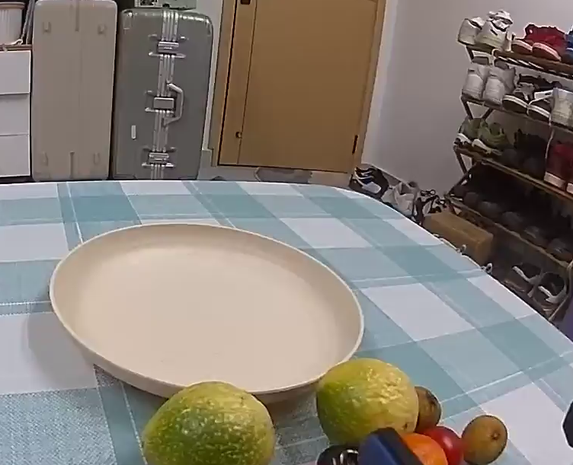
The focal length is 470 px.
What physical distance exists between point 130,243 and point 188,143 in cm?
170.9

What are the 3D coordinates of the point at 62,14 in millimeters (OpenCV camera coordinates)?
(-817, -901, 1557)

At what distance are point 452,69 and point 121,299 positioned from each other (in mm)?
2648

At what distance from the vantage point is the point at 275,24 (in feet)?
8.397

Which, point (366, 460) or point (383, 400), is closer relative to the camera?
point (366, 460)

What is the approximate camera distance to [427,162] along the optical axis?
276.8cm

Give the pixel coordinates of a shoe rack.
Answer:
[554,132]

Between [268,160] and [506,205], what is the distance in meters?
1.496

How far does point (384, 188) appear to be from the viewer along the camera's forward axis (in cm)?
286.3

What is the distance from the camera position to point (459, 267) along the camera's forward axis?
1.907 feet

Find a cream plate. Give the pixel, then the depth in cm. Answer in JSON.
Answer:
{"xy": [100, 272], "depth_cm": 35.8}

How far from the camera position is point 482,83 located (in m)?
1.974

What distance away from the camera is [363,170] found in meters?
3.069

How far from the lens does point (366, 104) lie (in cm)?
309.5

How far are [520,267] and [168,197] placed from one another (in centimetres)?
182.2

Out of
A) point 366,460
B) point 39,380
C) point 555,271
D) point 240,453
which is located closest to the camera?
point 366,460

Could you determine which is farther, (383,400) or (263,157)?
(263,157)

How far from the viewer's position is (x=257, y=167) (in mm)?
2915

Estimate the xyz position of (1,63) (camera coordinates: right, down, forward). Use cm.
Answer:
(-107.5, -72.0, 152.6)
